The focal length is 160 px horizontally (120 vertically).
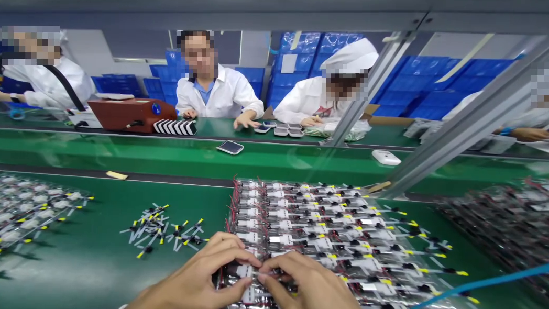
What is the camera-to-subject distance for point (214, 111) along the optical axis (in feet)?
3.54

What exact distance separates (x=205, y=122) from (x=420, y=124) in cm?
118.7

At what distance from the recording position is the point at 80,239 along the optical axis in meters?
0.22

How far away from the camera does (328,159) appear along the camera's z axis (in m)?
0.84

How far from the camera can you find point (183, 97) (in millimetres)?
1050

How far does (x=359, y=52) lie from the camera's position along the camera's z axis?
2.586 feet

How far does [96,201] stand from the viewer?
29.6 centimetres

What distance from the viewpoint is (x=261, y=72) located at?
3158 mm

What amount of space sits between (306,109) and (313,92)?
11.9 cm

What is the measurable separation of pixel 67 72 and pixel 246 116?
3.476ft

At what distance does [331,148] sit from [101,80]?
15.361 ft

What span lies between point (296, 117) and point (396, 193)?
2.121ft

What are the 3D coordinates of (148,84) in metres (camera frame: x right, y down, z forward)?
(-2.532, -1.883, 2.997)

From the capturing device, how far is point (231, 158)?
0.59m

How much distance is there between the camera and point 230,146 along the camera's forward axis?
611 mm

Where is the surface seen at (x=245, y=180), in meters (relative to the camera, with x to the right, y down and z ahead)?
(-0.074, 0.087, 0.399)

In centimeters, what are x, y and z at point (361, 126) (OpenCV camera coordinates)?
(38.5, -16.8, 91.7)
